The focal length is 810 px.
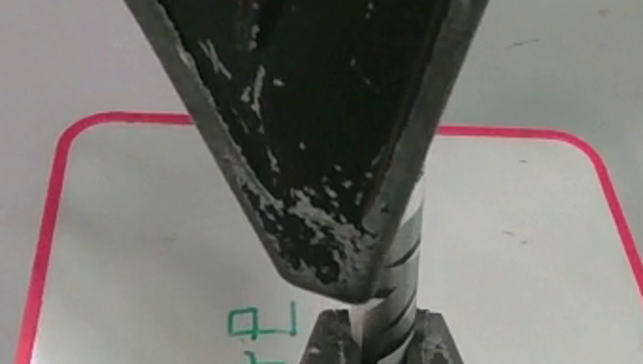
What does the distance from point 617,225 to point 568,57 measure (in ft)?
0.491

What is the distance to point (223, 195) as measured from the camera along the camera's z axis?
1.279 ft

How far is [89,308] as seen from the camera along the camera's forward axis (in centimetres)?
33.7

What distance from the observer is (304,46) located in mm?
90

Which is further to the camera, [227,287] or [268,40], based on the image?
[227,287]

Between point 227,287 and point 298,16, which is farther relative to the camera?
point 227,287

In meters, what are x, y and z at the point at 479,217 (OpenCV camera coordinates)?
(0.080, 0.018, 0.398)

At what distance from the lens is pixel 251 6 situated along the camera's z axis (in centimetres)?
9.0

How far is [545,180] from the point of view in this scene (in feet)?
1.380

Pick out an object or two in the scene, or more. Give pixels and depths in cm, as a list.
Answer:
- green-tipped marker (404, 270): 10.9 cm

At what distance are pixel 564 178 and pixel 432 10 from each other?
1.174ft

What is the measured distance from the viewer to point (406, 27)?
8.6 cm

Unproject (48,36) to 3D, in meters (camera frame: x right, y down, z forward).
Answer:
(-0.210, -0.112, 0.662)

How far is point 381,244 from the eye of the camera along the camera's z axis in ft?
0.329

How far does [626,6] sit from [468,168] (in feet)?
0.568

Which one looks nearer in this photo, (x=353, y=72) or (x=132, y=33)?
(x=353, y=72)

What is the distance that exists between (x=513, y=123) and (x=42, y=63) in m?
0.370

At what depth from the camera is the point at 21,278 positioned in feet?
2.072
